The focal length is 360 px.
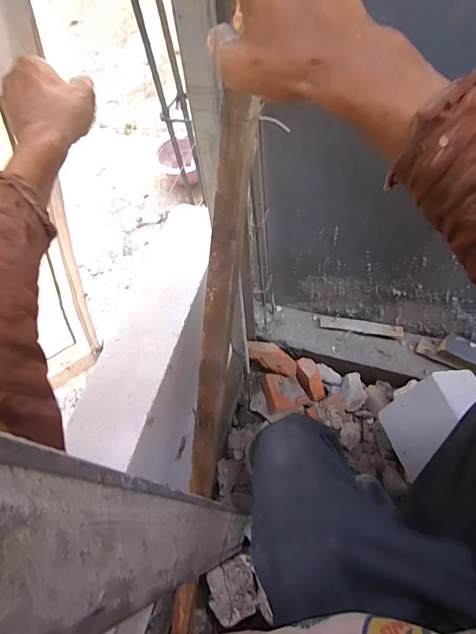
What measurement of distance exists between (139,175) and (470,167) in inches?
78.96

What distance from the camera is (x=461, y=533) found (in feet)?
1.635

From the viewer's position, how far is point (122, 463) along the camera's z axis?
436 mm

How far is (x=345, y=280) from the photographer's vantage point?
868 millimetres

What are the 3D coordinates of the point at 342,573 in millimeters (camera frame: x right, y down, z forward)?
(144, 355, 505)

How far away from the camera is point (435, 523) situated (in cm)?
56.2

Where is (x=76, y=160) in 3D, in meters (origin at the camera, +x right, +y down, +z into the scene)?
(-0.900, -0.877, 2.038)

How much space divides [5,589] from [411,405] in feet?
2.614

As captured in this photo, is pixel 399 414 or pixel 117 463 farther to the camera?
pixel 399 414

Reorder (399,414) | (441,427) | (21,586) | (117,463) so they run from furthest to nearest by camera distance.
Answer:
(399,414) > (441,427) > (117,463) > (21,586)

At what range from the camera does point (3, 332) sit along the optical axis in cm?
27.6

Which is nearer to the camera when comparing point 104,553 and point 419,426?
point 104,553

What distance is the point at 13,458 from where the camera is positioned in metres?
0.109

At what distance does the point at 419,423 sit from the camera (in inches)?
29.66

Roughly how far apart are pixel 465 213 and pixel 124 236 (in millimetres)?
1702

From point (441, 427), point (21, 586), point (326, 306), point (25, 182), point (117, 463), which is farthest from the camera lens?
point (326, 306)

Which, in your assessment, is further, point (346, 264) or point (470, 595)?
point (346, 264)

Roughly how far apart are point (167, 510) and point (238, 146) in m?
0.344

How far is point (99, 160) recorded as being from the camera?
205.1cm

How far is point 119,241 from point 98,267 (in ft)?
0.565

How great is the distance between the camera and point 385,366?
95.8 cm

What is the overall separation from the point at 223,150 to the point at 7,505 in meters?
0.360

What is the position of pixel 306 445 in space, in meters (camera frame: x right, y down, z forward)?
(0.114, 0.212, 0.601)
